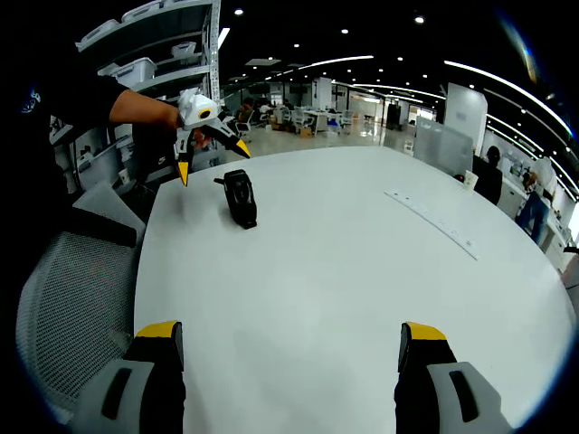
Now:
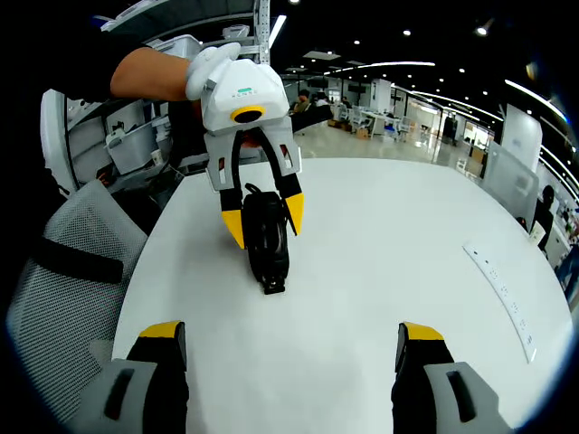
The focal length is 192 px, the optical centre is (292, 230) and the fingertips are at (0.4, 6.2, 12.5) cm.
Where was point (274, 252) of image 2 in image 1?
[247, 202]
